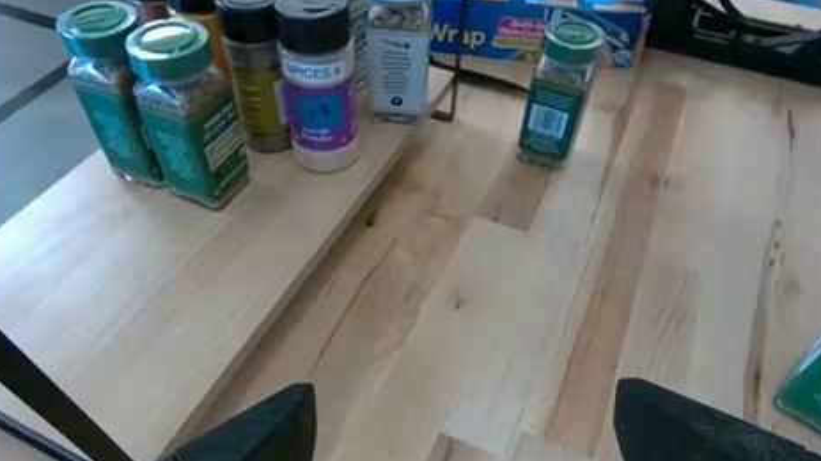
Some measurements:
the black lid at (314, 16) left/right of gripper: left
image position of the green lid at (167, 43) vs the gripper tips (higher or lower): higher
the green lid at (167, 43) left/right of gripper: left
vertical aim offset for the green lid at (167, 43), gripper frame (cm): 8.4 up
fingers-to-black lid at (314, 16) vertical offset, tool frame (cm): 9.9 up
